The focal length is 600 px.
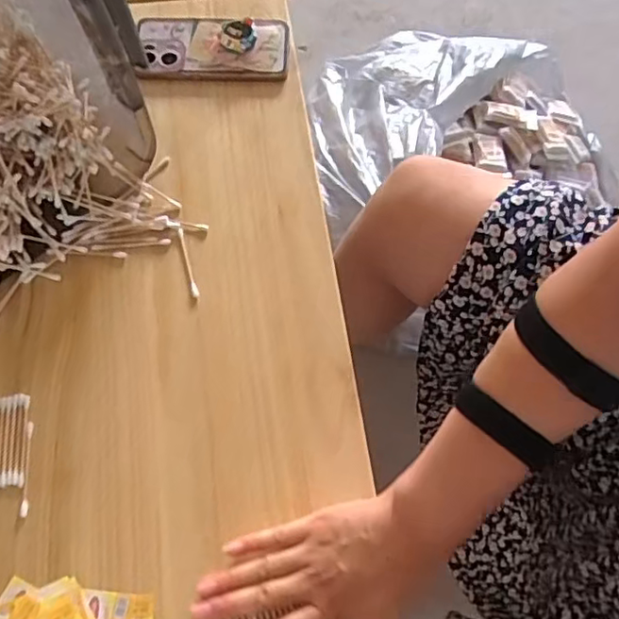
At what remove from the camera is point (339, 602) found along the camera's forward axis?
420 mm

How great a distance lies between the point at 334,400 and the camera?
0.498m

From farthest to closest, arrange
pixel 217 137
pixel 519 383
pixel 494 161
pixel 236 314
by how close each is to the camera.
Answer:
pixel 494 161, pixel 217 137, pixel 236 314, pixel 519 383

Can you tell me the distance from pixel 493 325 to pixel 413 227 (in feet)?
0.417

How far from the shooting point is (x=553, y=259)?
481 mm

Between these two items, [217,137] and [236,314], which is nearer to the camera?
[236,314]

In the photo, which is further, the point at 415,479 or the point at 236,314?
the point at 236,314

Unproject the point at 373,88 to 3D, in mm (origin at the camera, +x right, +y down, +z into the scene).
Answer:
(123, -425, 1152)

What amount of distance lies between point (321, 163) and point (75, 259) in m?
0.576

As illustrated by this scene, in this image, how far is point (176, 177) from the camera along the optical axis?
595mm

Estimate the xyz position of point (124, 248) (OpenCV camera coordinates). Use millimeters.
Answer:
(-170, -56, 561)

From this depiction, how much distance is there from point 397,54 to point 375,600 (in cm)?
102.7

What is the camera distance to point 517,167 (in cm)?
107.0

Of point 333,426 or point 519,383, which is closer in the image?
point 519,383

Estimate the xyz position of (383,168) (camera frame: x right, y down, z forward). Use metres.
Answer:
(0.125, -0.236, 1.002)

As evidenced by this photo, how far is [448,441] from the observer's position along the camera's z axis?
15.63 inches

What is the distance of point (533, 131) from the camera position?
106.7 cm

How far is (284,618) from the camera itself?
42.5cm

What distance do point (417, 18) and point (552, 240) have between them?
3.917 feet

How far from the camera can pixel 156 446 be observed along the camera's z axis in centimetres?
49.3

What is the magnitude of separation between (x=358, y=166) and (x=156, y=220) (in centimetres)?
51.1

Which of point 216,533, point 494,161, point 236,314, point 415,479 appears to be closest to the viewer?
point 415,479

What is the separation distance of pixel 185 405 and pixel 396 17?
1.281 metres
